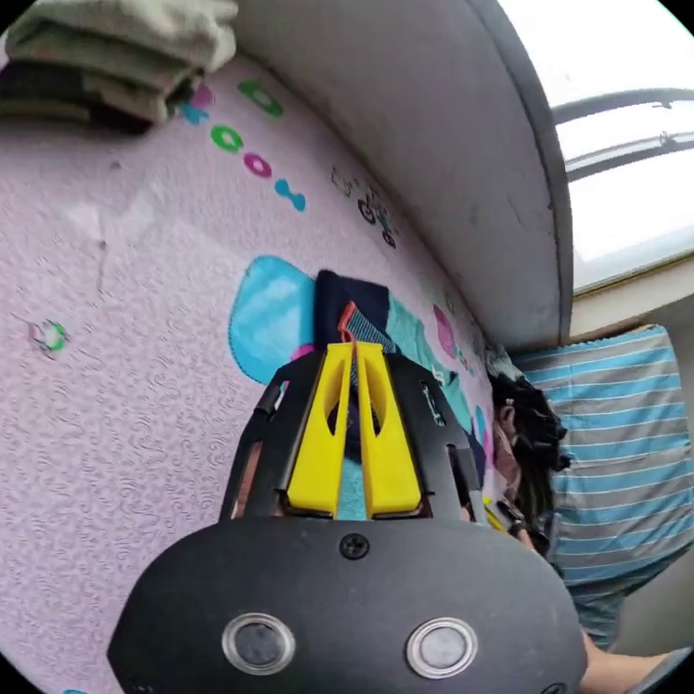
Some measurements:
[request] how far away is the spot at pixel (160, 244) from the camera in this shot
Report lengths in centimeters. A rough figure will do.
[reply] about 16cm
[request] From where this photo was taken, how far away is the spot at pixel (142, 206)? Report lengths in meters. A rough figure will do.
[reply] about 0.15m
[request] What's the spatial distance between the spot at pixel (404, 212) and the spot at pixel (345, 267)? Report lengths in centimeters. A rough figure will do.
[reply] about 48cm
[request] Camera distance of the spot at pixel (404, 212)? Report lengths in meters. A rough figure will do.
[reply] about 0.70m
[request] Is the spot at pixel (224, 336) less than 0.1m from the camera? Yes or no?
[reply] no
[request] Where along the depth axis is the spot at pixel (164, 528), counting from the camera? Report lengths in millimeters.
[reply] about 114mm
